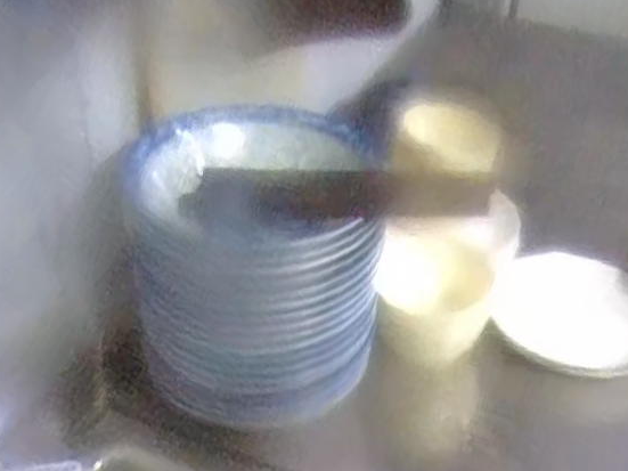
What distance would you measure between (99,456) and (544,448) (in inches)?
14.46

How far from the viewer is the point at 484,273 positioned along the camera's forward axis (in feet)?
2.404

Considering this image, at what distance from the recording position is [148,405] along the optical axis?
0.680 m

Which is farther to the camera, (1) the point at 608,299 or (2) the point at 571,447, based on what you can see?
(1) the point at 608,299

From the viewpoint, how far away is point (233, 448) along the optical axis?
63.7 centimetres

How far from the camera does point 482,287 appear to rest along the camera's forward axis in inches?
29.17

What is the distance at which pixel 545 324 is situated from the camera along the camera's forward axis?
2.358 ft

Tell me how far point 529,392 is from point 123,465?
347mm

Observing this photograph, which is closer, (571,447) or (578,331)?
(571,447)

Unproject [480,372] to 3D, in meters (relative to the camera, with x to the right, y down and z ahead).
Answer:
(0.151, 0.124, 0.692)

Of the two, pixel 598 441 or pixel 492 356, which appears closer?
pixel 598 441

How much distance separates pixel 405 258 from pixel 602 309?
19.4 centimetres

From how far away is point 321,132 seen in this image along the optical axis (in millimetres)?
617

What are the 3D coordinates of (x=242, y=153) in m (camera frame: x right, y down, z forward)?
(-0.059, -0.067, 0.631)

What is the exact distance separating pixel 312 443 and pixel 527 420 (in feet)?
0.607

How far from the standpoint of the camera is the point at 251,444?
0.633 metres

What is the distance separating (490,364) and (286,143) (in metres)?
0.278

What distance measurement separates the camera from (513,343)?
0.719 metres

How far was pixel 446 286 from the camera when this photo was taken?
2.473 ft

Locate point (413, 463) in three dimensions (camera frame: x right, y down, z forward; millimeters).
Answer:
(81, 187, 625)

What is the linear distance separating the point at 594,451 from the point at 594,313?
0.142 metres
